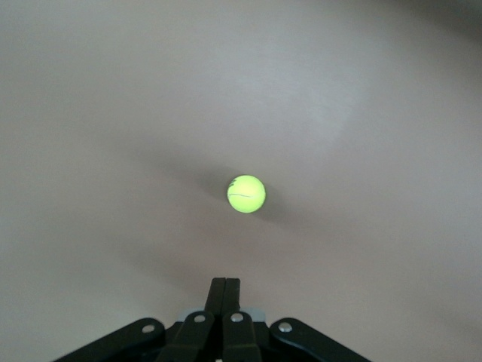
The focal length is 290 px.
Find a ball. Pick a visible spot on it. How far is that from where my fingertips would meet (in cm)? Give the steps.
Where the fingertips would meet: at (225, 294), depth ≈ 16.4 cm
Ball: at (245, 194), depth ≈ 47.4 cm
Ahead = object depth - fingertip depth = 47.4 - 16.4 = 31.0 cm
Right of the fingertips ≈ 1.4 cm
Down from the fingertips ≈ -4.5 cm
Straight-line distance = √(ahead² + right² + down²) = √(31.0² + 1.4² + (-4.5)²) = 31.4 cm
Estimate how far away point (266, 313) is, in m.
0.574
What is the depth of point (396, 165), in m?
0.508
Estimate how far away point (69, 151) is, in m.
0.537
